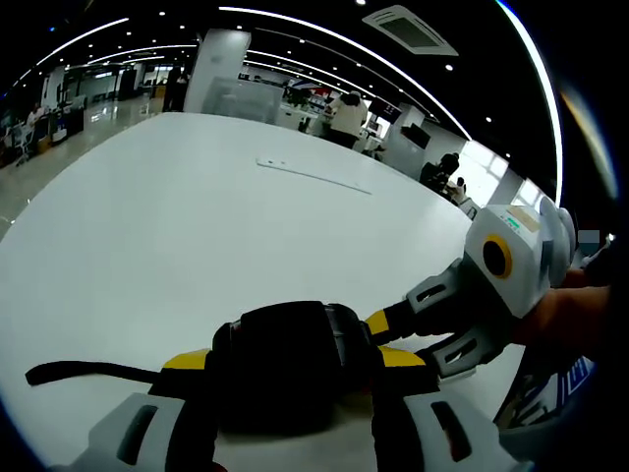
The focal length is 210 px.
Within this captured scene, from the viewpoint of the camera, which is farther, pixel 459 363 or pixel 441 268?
pixel 441 268

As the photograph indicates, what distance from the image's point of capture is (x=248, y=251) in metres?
0.216

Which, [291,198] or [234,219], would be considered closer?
[234,219]

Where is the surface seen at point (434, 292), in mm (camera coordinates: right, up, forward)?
(110, -36, 147)

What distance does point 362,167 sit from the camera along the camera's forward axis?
2.334 feet

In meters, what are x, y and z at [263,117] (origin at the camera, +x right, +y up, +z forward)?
(-0.234, 0.795, 1.069)

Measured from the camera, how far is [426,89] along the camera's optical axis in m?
3.233

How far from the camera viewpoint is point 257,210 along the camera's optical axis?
0.907ft

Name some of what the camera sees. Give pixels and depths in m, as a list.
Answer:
- tape measure (286,335): 0.076 m

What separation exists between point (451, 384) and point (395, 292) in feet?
0.483

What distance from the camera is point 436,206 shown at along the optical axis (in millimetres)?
822

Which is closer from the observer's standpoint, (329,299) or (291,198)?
(329,299)

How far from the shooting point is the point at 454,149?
4475 millimetres

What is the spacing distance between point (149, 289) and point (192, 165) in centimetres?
25.9

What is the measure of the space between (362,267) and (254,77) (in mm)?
6542

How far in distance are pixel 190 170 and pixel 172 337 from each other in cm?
28.0

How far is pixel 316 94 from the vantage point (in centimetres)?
478.7

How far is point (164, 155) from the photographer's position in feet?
1.019
